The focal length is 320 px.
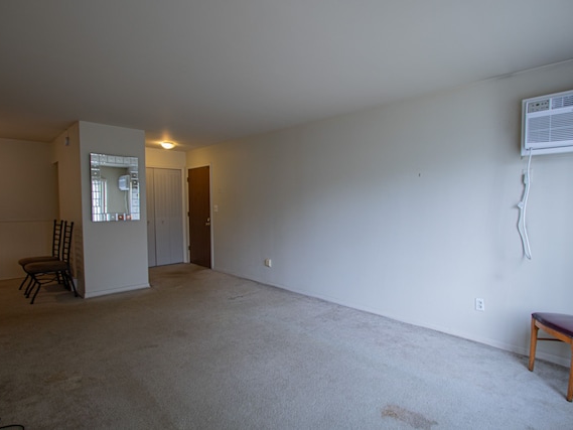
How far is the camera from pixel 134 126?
463cm

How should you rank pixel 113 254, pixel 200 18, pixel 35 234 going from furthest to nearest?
pixel 35 234
pixel 113 254
pixel 200 18

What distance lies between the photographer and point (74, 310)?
3966mm

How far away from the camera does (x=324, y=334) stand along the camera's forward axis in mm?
3188

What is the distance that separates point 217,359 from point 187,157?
503 centimetres

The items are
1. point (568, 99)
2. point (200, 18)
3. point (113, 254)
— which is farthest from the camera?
point (113, 254)

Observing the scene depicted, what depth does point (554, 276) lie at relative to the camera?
2.58m

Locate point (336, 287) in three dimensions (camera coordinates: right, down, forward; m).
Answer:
(0.65, 0.94, 4.16)

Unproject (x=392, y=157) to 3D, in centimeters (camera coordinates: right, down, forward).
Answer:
(116, -63, 352)

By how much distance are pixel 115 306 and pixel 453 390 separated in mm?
3811

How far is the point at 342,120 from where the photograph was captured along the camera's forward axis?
157 inches

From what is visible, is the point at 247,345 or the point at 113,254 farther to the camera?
the point at 113,254

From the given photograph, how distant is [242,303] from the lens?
4216 millimetres

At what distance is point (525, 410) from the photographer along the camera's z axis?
6.63 feet

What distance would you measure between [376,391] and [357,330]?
41.6 inches

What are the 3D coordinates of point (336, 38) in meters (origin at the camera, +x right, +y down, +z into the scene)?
(0.34, -1.19, 2.18)

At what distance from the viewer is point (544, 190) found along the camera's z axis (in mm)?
2601

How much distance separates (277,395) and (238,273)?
364 centimetres

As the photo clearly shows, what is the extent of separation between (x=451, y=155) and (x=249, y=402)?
275 cm

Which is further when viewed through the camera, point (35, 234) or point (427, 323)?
point (35, 234)

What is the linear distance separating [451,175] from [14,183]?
688 centimetres

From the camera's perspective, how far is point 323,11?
6.11 ft

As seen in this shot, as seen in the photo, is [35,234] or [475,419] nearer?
[475,419]
